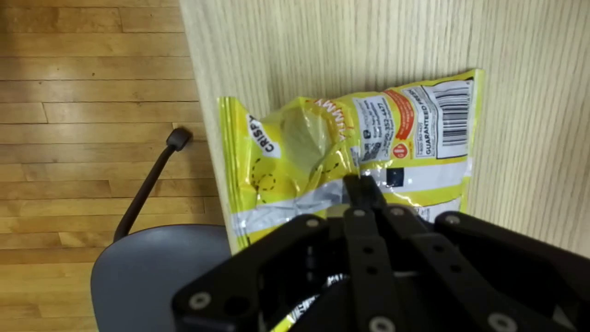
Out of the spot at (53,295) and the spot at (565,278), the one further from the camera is the spot at (53,295).
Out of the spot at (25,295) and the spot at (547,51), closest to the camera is the spot at (547,51).
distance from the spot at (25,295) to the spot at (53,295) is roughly 93 mm
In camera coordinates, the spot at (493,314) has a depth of 72 mm.
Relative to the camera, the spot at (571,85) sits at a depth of 206 mm.
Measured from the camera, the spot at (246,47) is 190 mm away.
